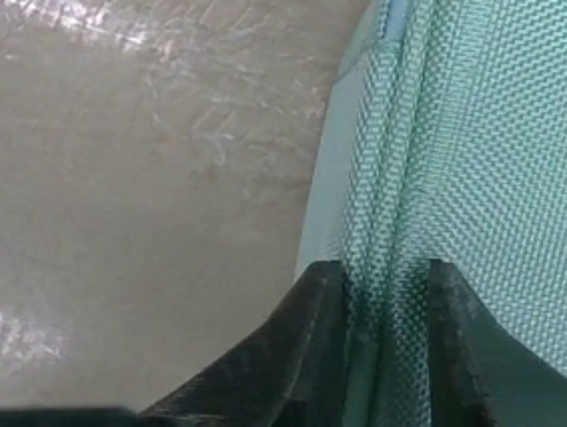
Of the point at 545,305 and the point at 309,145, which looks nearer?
the point at 545,305

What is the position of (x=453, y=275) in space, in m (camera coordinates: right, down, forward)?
(0.029, 0.010, 0.131)

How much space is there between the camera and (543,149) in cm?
14.2

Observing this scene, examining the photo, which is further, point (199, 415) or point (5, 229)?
point (5, 229)

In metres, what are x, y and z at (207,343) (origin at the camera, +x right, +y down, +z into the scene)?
(-0.021, 0.038, 0.236)

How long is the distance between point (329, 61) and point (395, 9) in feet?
0.305

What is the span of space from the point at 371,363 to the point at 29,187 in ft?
0.434

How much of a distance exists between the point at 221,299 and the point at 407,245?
0.340 feet

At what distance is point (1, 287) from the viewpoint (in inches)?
9.27

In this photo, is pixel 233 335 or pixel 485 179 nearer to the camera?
pixel 485 179

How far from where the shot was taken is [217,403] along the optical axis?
8.4cm

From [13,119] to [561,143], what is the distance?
0.515 ft

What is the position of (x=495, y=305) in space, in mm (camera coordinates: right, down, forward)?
(39, 17, 143)

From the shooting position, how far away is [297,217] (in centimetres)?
23.4

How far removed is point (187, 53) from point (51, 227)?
0.063 meters

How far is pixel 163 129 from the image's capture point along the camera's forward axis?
233 millimetres

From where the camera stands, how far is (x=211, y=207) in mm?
234

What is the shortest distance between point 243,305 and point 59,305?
5.2cm

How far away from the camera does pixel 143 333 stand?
23.6 centimetres

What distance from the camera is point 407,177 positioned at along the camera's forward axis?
0.141 metres

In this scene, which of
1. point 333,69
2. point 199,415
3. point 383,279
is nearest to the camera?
point 199,415

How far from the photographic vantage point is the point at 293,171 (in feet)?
0.767

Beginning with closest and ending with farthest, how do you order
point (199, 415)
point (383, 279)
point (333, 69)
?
point (199, 415)
point (383, 279)
point (333, 69)
